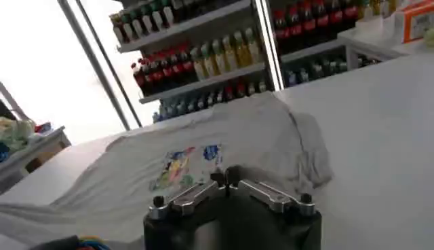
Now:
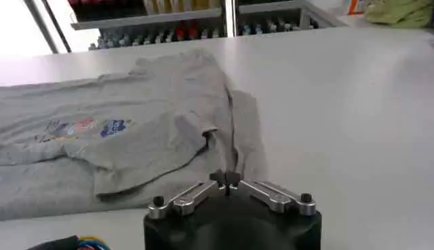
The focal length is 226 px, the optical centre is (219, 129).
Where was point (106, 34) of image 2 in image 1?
[166, 102]
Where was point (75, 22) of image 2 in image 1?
[142, 97]
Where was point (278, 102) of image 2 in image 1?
[353, 148]
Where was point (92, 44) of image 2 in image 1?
[155, 113]
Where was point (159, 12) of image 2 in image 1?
[209, 76]
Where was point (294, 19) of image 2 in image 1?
[339, 56]
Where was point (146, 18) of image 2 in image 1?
[199, 83]
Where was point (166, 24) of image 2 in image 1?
[215, 85]
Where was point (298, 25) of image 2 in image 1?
[344, 61]
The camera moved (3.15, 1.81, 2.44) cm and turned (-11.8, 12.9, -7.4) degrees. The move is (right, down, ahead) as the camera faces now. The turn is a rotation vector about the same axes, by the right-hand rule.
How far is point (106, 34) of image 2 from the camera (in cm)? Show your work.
In image 1: (166, 102)
Lens distortion: small
With the camera's turn undone = (166, 102) rotated by (11.8, -12.9, 7.4) degrees = (112, 37)
Disparity in x = 112 - 106 = 6 px, too small to triangulate
Estimated depth ≈ 157.0 cm
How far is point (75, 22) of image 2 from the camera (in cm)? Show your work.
In image 1: (142, 97)
Lens distortion: small
With the camera's turn undone = (142, 97) rotated by (11.8, -12.9, 7.4) degrees = (81, 25)
Disparity in x = 81 - 75 = 6 px, too small to triangulate
Estimated depth ≈ 130.9 cm
